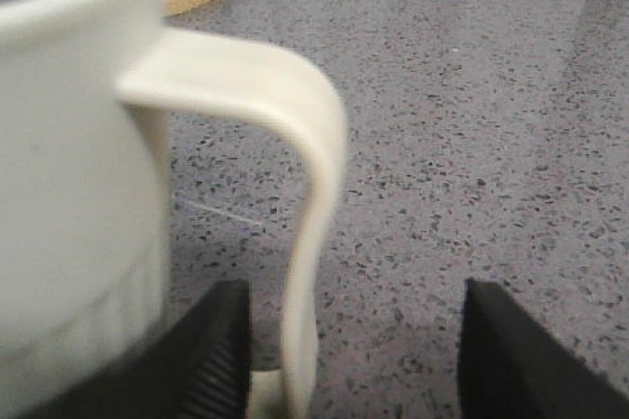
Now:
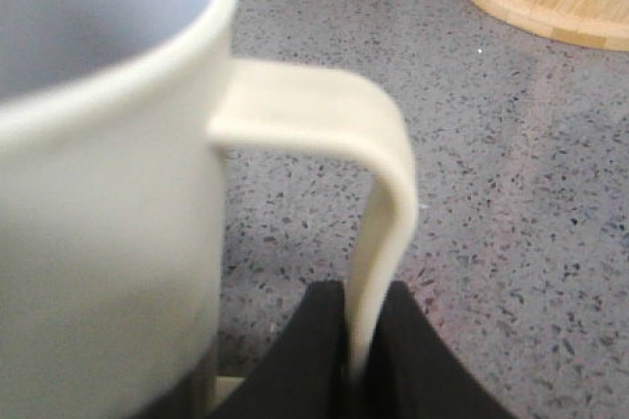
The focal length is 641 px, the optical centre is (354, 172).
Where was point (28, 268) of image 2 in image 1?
out of view
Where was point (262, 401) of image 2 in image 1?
on the gripper
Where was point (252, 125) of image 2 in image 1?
moved
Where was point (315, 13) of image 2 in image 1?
out of view
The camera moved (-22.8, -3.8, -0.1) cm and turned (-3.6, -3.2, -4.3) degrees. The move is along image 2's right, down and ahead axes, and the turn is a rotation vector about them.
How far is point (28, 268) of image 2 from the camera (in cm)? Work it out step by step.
Same point in image 1: out of view, so can't triangulate
Estimated depth ≈ 6.4 cm
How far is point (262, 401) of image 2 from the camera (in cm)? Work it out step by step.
Same point in image 1: it moves with the camera, so can't triangulate
Estimated depth ≈ 7.5 cm
